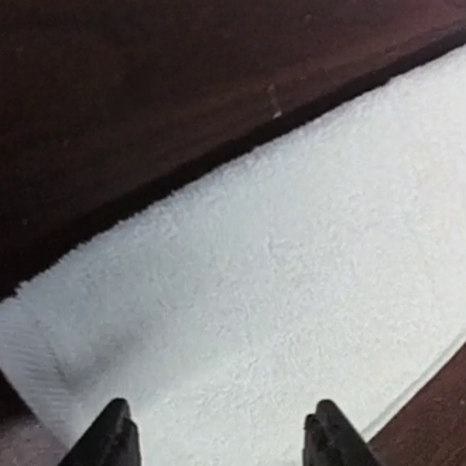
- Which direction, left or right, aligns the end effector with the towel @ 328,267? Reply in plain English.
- Right, I think.
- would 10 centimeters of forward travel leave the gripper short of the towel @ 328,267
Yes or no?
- No.
